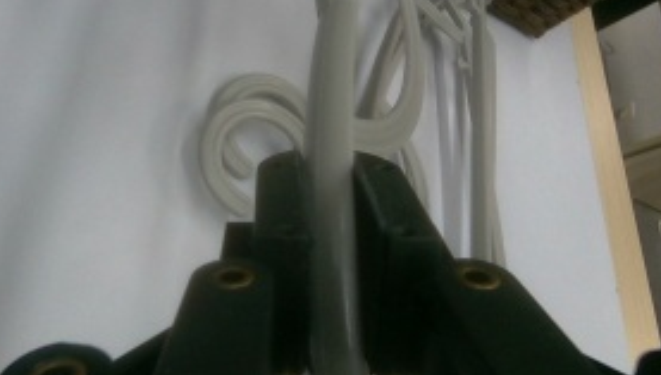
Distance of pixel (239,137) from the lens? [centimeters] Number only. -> 27.0
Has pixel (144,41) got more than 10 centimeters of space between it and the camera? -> Yes
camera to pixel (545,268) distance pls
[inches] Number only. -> 15.6
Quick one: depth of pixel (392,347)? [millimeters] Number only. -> 83
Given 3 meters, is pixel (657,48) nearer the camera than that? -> Yes
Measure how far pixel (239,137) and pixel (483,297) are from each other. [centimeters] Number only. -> 21.5
